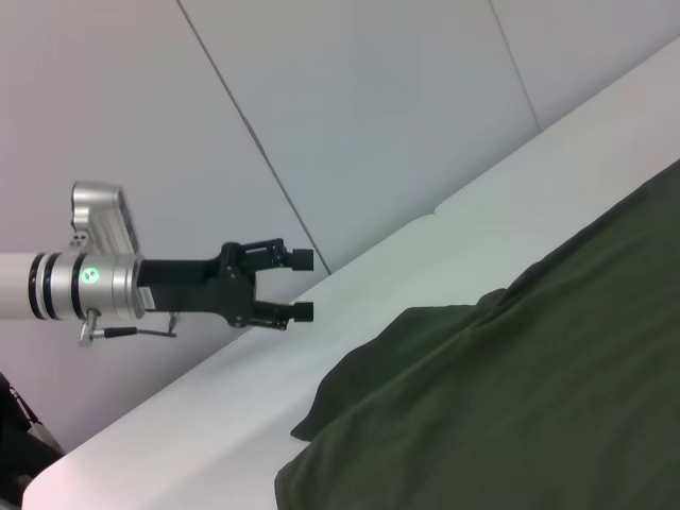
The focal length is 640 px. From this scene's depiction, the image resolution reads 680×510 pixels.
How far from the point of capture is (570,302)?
1.702 ft

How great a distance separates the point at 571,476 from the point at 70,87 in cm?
64.4

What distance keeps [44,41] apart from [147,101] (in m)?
0.121

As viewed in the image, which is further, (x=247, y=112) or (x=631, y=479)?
(x=247, y=112)

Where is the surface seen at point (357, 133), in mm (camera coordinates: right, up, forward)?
(16, 166, 867)

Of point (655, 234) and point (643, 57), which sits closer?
point (655, 234)

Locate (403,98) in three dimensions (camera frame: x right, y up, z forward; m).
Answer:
(0.078, 0.216, 0.881)

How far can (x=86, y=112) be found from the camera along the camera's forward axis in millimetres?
737

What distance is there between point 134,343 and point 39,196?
0.213 metres

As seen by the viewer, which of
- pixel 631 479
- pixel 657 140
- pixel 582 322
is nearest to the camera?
pixel 631 479

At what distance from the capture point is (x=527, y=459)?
39.5cm

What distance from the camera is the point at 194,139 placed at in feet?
2.588

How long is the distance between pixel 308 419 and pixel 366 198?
1.312 feet

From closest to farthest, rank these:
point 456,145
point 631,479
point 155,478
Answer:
point 631,479, point 155,478, point 456,145

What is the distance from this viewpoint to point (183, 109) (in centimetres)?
77.6

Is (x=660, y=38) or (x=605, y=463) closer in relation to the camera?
(x=605, y=463)

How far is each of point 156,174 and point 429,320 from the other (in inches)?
15.21

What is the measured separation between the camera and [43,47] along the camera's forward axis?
70.6cm

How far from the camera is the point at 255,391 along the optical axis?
2.224 feet

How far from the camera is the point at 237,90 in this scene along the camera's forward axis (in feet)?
2.610

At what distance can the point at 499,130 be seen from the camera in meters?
0.950

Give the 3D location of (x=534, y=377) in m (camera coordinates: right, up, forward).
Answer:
(0.134, -0.086, 0.457)

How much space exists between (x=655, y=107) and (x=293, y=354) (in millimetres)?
545
